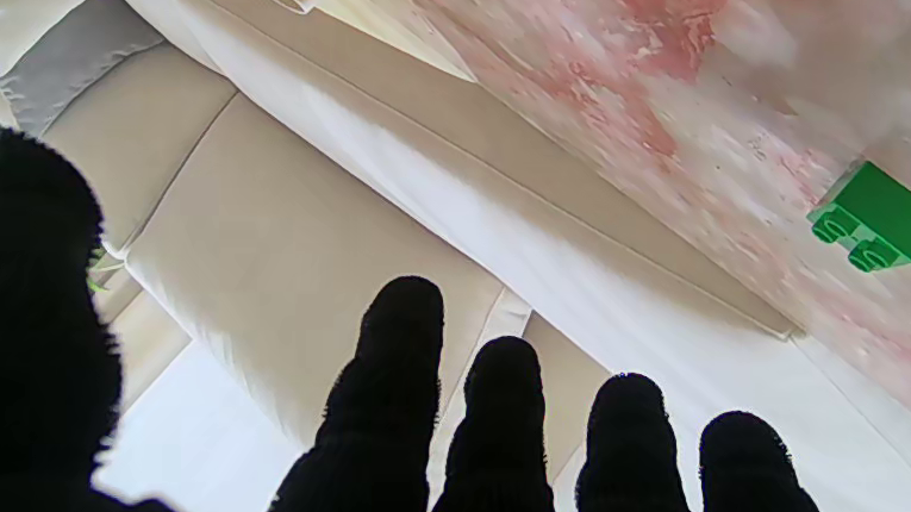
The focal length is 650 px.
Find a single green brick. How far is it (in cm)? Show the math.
Pixel: (879, 217)
Edges: (847, 258), (904, 185)
Size in pixels = sqrt((904 - 847)^2 + (258 - 185)^2) = 93 px
Actual size ≈ 3.4 cm
Depth = focal length * actual size / size in pixels = 650 * 3.4 / 93 = 23.8 cm
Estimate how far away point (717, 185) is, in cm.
35.8
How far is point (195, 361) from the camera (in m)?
0.593
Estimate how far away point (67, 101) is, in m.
0.734
